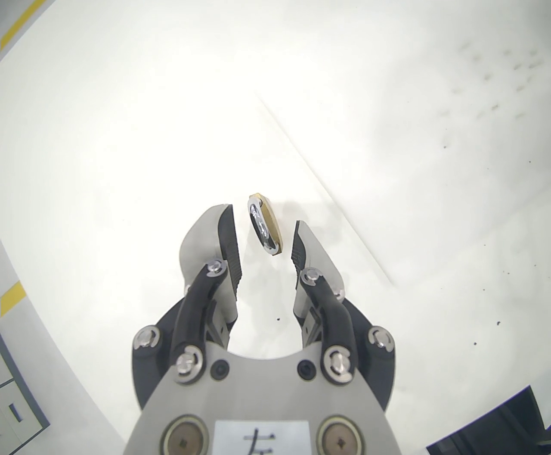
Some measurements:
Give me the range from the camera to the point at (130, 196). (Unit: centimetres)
18.9
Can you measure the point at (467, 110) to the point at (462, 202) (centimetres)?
7.1
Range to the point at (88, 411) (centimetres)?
23.9
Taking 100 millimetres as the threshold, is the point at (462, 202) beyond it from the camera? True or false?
True.
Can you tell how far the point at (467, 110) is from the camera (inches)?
5.8
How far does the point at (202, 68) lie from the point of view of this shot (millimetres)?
170
